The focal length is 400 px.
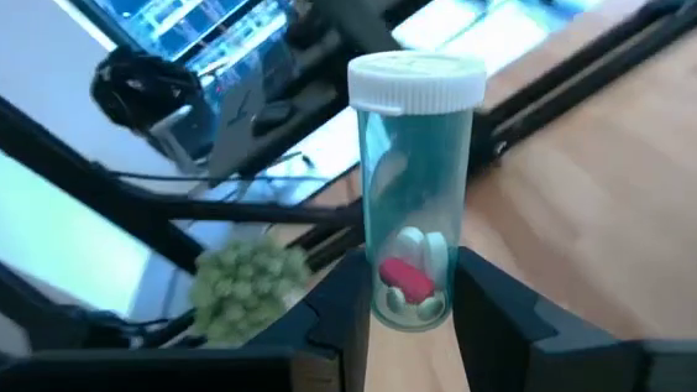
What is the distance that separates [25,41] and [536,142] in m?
3.439

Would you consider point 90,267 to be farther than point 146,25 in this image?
No

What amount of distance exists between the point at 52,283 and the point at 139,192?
2583mm

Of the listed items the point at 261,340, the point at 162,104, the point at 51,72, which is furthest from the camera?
the point at 51,72

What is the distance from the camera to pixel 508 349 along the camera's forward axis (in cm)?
6.4

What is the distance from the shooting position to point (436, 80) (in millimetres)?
74

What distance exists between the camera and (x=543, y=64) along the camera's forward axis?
583 millimetres

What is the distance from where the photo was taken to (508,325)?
0.064m

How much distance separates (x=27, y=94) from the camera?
288.7 cm

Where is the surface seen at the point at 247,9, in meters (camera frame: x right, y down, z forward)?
(-0.762, -1.421, 3.091)

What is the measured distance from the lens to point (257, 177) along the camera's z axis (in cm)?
89.8

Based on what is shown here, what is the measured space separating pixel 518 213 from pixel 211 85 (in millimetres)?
2661

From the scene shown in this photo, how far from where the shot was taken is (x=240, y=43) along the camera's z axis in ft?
10.311

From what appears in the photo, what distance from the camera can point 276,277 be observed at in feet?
1.539

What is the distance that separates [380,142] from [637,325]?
0.334 m

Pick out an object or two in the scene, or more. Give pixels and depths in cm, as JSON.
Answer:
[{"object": "green bottle", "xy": [409, 208], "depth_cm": 8.9}]

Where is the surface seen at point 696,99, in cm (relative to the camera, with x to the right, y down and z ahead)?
(36.8, -10.2, 39.8)

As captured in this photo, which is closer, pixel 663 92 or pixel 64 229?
pixel 663 92
